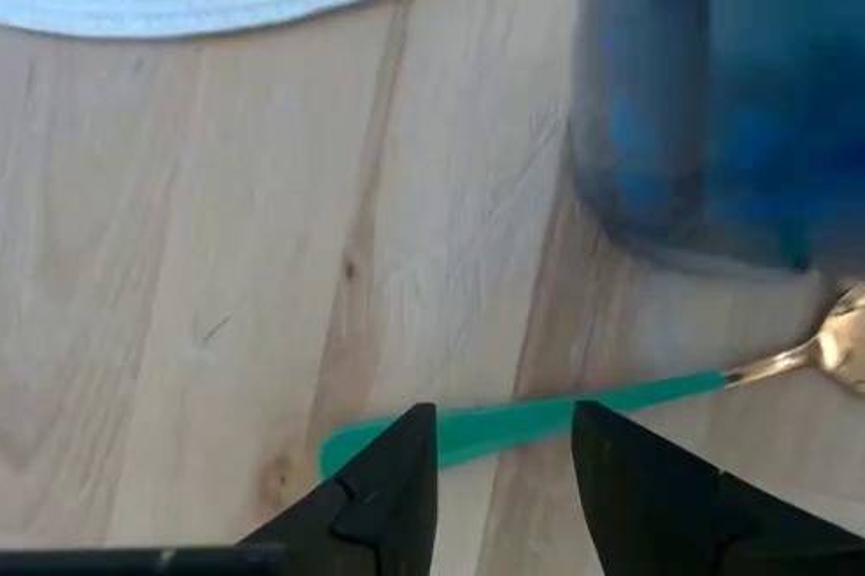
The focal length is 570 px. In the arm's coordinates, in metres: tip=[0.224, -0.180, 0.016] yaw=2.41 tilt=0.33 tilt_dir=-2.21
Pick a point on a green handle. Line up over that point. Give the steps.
Green handle: at (481, 431)
Where the gripper would land: (495, 401)
Gap right in the picture ≈ -0.003 m
Gap up in the picture ≈ -0.007 m
Picture right, in the arm's axes = (cos(yaw), sin(yaw)) = (cos(2.41), sin(2.41)) = (-0.744, 0.668)
Picture up, in the arm's axes = (-sin(yaw), cos(yaw)) = (-0.668, -0.744)
Move = gap right × picture right + gap up × picture up = -0.003 × (-0.744, 0.668) + (-0.007) × (-0.668, -0.744) = (0.007, 0.003) m
New position = tip + move = (0.224, -0.180) + (0.007, 0.003) = (0.231, -0.177) m
Distance to move = √(0.007² + 0.003²) = 0.008 m
Lined up before moving (within 0.02 m)? 0.008 < 0.02, so yes
